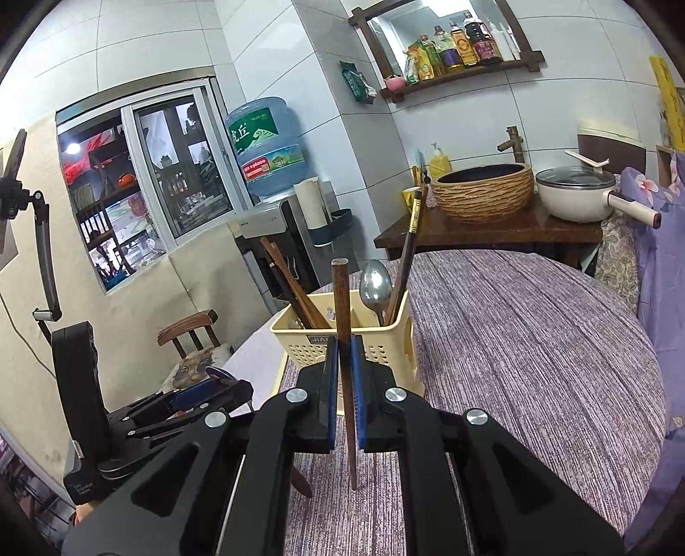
how far is point (263,350) from point (219,303) in real life
Use inches.
=> ~24.1 in
What distance separates point (483,214) from point (321,488)? Use inches.
=> ~31.0 in
Estimate how far from the lens point (447,365) is. Use inches.
=> ~13.2 in
Point (483,214): more than 40 in from the lens or not? Write 1 for yes and 0 for no.
=> 0
how about point (263,350), is it farther than 9 in from the camera
Write 1 for yes and 0 for no.
=> 1
How far back from the lens is point (219,303)? Use inches.
=> ~40.1 in
In this picture, how far from the camera is point (321,488)? Use inches.
=> ~8.8 in
